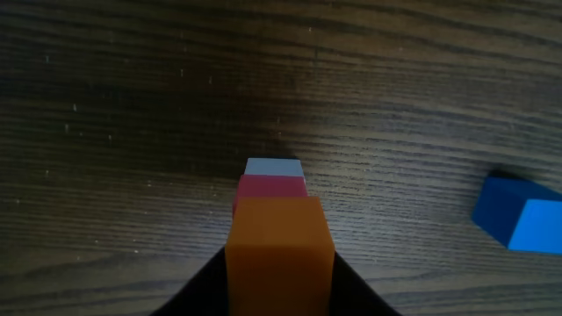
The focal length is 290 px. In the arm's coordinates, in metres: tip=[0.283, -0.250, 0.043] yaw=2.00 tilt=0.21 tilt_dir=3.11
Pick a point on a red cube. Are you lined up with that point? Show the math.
Red cube: at (273, 186)
Where the gripper would land: (275, 264)
Offset right in the image: about 0.001 m
Offset up in the image: about 0.023 m
Image right, in the arm's axes = (cos(yaw), sin(yaw)) = (cos(2.00), sin(2.00)) = (-0.416, 0.909)
Image up, in the arm's axes = (-sin(yaw), cos(yaw)) = (-0.909, -0.416)
Move = offset right * image right + offset up * image up = 0.001 * (-0.416, 0.909) + 0.023 * (-0.909, -0.416) = (-0.021, -0.009) m
Target = tip + move = (0.283, -0.250) + (-0.021, -0.009) = (0.262, -0.259) m
Length of the move = sqrt((-0.021)^2 + (-0.009)^2) = 0.023 m
Lined up (within 0.02 m)? 0.023 >= 0.02, so no
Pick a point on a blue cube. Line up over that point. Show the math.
Blue cube: at (520, 213)
Where the gripper would land: (275, 264)
Offset right in the image: about 0.109 m
Offset up in the image: about 0.003 m
Image right, in the arm's axes = (cos(yaw), sin(yaw)) = (cos(2.00), sin(2.00)) = (-0.416, 0.909)
Image up, in the arm's axes = (-sin(yaw), cos(yaw)) = (-0.909, -0.416)
Move = offset right * image right + offset up * image up = 0.109 * (-0.416, 0.909) + 0.003 * (-0.909, -0.416) = (-0.048, 0.098) m
Target = tip + move = (0.283, -0.250) + (-0.048, 0.098) = (0.235, -0.152) m
Length of the move = sqrt((-0.048)^2 + 0.098^2) = 0.109 m
Lined up already (within 0.02 m)? 0.109 >= 0.02, so no
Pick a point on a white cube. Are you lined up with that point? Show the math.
White cube: at (273, 167)
Where the gripper would land: (275, 264)
Offset right in the image: about 0.001 m
Offset up in the image: about 0.023 m
Image right, in the arm's axes = (cos(yaw), sin(yaw)) = (cos(2.00), sin(2.00)) = (-0.416, 0.909)
Image up, in the arm's axes = (-sin(yaw), cos(yaw)) = (-0.909, -0.416)
Move = offset right * image right + offset up * image up = 0.001 * (-0.416, 0.909) + 0.023 * (-0.909, -0.416) = (-0.021, -0.009) m
Target = tip + move = (0.283, -0.250) + (-0.021, -0.009) = (0.262, -0.259) m
Length of the move = sqrt((-0.021)^2 + (-0.009)^2) = 0.023 m
Lined up (within 0.02 m)? 0.023 >= 0.02, so no
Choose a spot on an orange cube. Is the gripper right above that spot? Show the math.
Orange cube: at (280, 254)
Where the gripper would land: (275, 264)
Offset right in the image: about 0.001 m
Offset up in the image: about 0.019 m
Image right, in the arm's axes = (cos(yaw), sin(yaw)) = (cos(2.00), sin(2.00)) = (-0.416, 0.909)
Image up, in the arm's axes = (-sin(yaw), cos(yaw)) = (-0.909, -0.416)
Move = offset right * image right + offset up * image up = 0.001 * (-0.416, 0.909) + 0.019 * (-0.909, -0.416) = (-0.018, -0.007) m
Target = tip + move = (0.283, -0.250) + (-0.018, -0.007) = (0.265, -0.257) m
Length of the move = sqrt((-0.018)^2 + (-0.007)^2) = 0.019 m
Lined up (within 0.02 m)? 0.019 < 0.02, so yes
